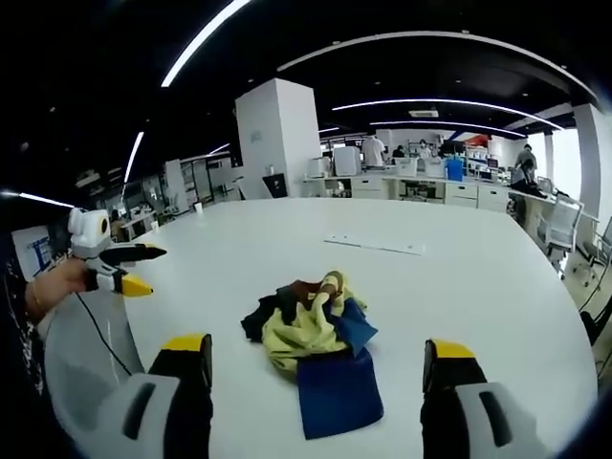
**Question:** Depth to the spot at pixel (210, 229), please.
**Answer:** Close to 95.8 cm.

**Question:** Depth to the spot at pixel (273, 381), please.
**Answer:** Close to 21.3 cm.

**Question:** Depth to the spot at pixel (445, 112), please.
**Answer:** Close to 416.3 cm.

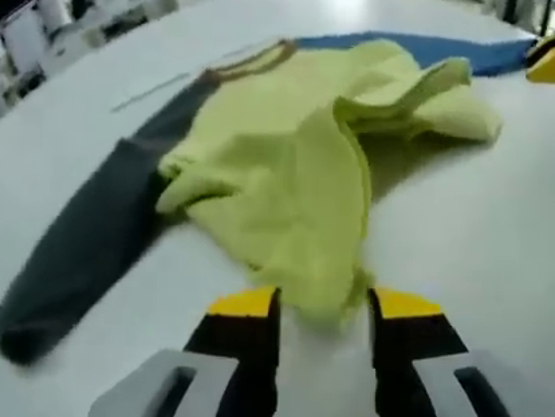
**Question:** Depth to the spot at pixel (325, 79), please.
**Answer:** Close to 27.7 cm.

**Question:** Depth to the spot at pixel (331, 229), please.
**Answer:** Close to 14.1 cm.

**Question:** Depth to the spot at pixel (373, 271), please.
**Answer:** Close to 15.0 cm.

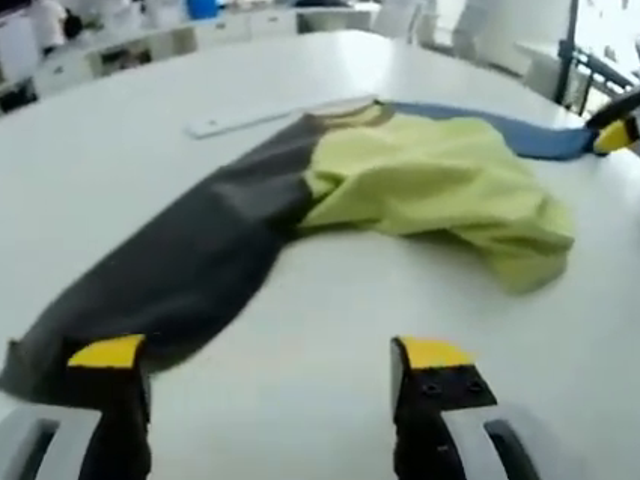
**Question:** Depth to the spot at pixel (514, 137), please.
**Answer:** Close to 38.7 cm.

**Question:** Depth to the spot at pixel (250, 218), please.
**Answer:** Close to 24.2 cm.

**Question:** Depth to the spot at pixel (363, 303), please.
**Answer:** Close to 19.8 cm.

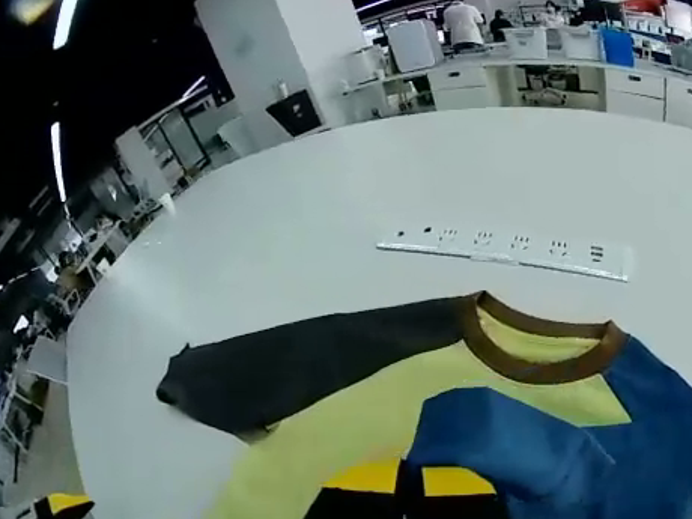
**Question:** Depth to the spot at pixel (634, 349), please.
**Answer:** Close to 15.7 cm.

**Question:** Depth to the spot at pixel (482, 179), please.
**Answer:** Close to 43.2 cm.

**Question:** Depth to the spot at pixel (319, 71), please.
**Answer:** Close to 237.5 cm.

